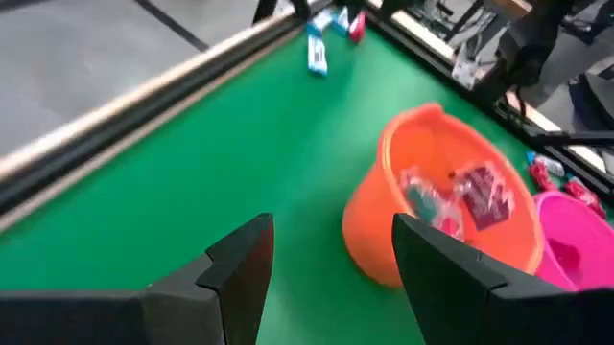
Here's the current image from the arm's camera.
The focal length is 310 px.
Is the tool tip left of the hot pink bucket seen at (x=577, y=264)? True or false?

True.

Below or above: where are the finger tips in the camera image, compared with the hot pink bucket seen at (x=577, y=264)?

Above.

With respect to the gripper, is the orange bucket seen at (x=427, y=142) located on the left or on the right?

Right.

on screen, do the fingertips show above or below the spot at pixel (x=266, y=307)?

Above.

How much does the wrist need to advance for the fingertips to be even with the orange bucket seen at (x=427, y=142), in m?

0.221 m.

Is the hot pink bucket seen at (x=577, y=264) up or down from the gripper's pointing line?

Down.

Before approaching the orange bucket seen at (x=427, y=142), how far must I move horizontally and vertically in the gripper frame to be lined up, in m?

Right: 0.113 m; down: 0.023 m.

